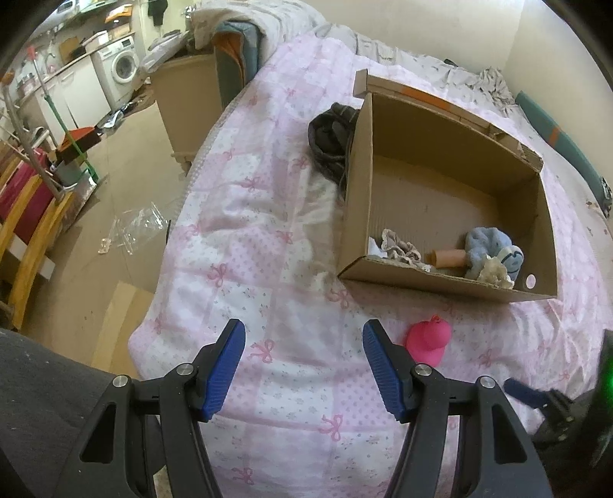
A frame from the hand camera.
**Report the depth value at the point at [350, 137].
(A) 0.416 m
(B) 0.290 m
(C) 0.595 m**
B

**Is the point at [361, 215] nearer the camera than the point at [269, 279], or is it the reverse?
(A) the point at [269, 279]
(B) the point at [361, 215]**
B

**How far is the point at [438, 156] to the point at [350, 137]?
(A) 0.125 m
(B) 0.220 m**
A

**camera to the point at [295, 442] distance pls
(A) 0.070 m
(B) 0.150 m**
B

